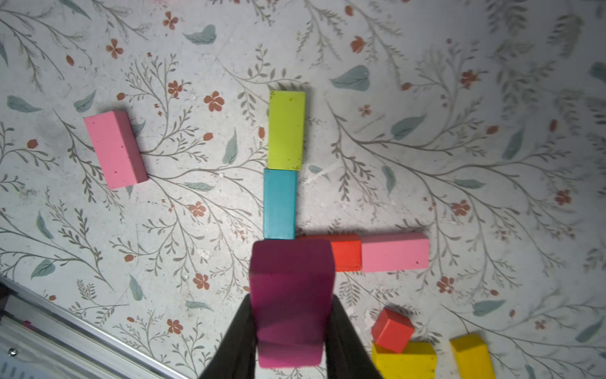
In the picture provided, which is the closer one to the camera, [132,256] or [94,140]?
[94,140]

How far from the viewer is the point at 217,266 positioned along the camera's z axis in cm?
21.8

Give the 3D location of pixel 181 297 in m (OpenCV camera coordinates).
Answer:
(-0.120, 0.112, 0.227)

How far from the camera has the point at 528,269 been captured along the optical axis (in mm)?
209

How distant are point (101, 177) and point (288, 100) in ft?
0.626

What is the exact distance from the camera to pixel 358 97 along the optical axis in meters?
0.183

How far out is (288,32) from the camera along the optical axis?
17.5 cm

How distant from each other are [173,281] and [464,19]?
0.347 metres

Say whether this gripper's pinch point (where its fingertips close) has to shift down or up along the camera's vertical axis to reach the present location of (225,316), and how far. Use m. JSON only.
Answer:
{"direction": "down", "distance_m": 0.082}

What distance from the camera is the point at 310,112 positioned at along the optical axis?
187mm

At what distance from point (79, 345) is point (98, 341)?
25 mm

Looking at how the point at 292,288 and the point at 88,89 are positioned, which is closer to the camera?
the point at 292,288

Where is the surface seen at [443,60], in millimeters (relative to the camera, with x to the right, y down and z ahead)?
(125, -96, 176)

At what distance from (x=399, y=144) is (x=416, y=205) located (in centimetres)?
5.7

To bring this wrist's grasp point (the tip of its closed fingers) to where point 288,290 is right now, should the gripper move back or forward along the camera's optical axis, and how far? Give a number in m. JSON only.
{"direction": "back", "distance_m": 0.024}

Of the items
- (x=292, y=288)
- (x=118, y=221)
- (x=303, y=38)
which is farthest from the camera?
(x=118, y=221)

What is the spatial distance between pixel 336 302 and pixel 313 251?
0.028m

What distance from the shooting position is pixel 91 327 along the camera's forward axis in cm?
23.8

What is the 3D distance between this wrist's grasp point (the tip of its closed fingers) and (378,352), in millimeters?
189

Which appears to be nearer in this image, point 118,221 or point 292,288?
point 292,288

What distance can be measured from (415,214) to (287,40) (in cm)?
18.5

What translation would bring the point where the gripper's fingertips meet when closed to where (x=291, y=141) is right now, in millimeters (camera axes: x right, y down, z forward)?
(-2, -85, 82)

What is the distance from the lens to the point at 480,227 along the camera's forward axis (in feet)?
0.665

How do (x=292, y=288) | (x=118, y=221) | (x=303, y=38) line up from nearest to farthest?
1. (x=292, y=288)
2. (x=303, y=38)
3. (x=118, y=221)

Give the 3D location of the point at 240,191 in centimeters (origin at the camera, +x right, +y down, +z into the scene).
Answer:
(-5.1, 0.5, 20.2)

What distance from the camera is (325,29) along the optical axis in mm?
174

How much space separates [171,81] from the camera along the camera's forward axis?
0.606 ft
